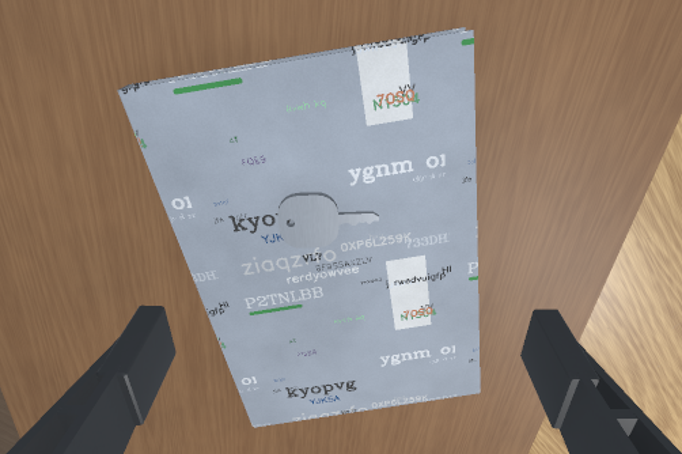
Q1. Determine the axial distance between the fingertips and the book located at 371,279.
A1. 8.0 cm

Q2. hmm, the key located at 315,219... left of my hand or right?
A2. Left

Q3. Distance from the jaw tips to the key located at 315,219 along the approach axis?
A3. 7.6 cm

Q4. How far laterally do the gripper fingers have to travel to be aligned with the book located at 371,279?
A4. Right by 1.1 cm

